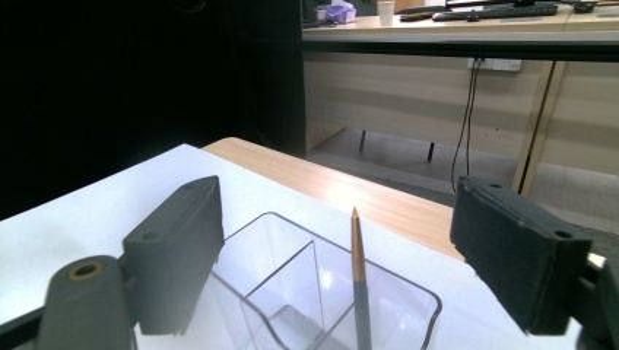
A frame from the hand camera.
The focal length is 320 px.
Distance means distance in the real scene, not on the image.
Question: So how far is the point at (237,304) from the point at (524,110)?
Answer: The segment joining the point at (237,304) and the point at (524,110) has a length of 1.354 m.

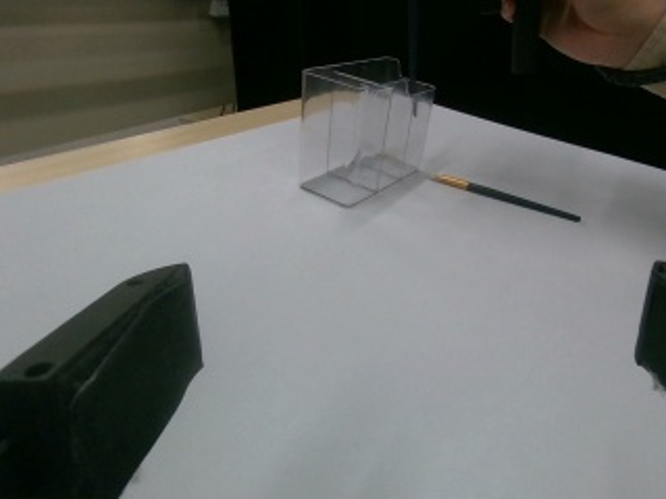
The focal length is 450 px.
Question: So how far is the point at (134,200) from the point at (86,77)?
Answer: The segment joining the point at (134,200) and the point at (86,77) has a length of 1.365 m.

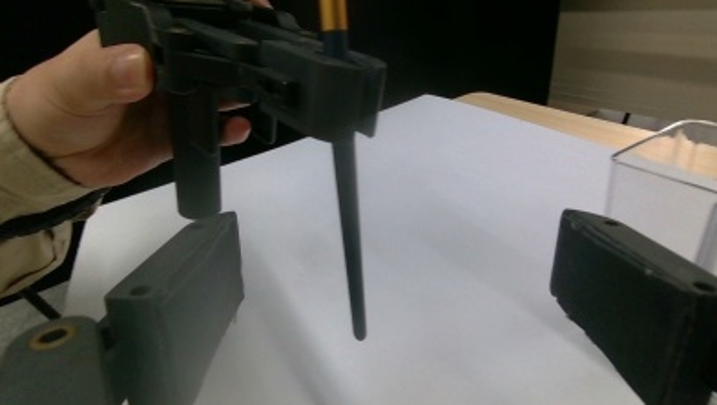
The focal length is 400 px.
Question: So how far is the point at (500,53) from the point at (690,219)?
Answer: The segment joining the point at (500,53) and the point at (690,219) has a length of 1.239 m.

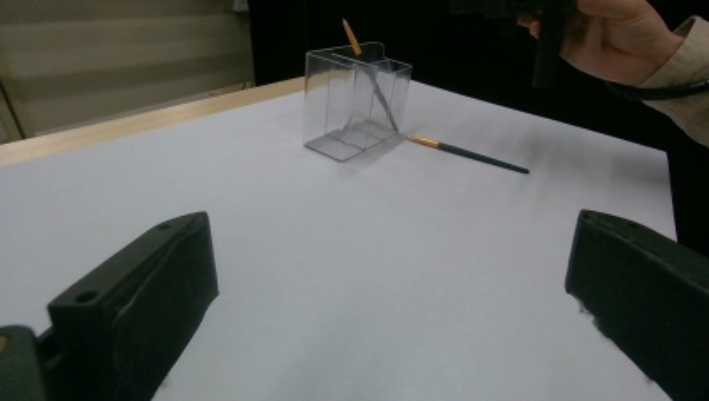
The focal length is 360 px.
Question: So how far is the point at (492,323) from the point at (153,385)?
Answer: The segment joining the point at (492,323) and the point at (153,385) has a length of 0.210 m.

